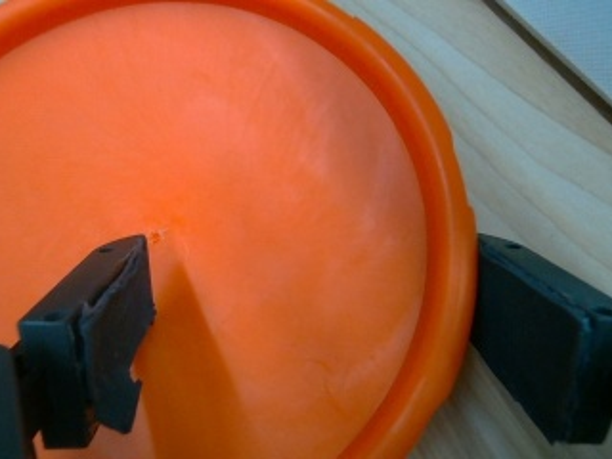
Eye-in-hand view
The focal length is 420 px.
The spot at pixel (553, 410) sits 2.7 inches from the camera.
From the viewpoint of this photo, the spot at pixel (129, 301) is 2.9 inches away.
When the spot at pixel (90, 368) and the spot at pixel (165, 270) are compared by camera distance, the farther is the spot at pixel (165, 270).
